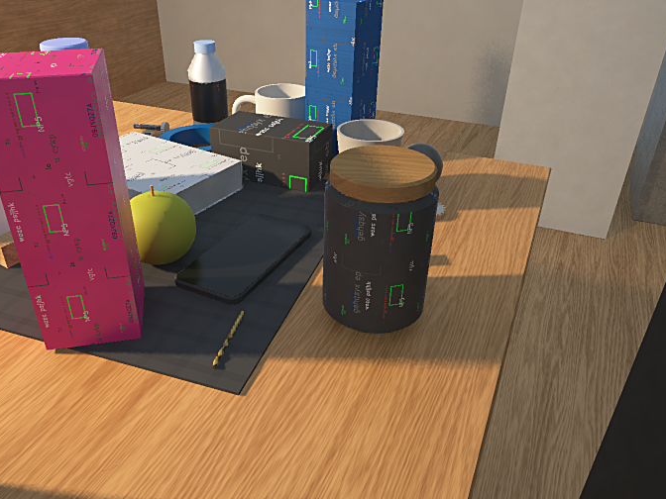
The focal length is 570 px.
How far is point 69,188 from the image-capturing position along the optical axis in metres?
0.361

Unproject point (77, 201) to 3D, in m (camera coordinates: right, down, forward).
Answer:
(-0.169, -0.032, 0.366)

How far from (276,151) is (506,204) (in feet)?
0.884

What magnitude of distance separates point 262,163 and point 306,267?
196mm

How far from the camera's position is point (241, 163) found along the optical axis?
658 mm

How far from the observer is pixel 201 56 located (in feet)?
2.630

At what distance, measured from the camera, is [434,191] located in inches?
16.51

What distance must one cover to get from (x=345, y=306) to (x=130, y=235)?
0.176 m

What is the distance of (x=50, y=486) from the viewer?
1.061ft

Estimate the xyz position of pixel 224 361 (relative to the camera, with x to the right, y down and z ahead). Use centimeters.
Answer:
(-8.0, 8.3, 41.7)

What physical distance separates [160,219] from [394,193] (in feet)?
0.711

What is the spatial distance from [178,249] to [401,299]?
206 millimetres

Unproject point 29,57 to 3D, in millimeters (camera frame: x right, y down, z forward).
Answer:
(-200, -127, 362)

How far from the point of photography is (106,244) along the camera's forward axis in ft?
1.269

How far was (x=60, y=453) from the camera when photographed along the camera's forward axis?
13.52 inches

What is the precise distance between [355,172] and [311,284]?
142 mm

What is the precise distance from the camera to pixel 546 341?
6.285ft

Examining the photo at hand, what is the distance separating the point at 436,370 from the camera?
1.385ft
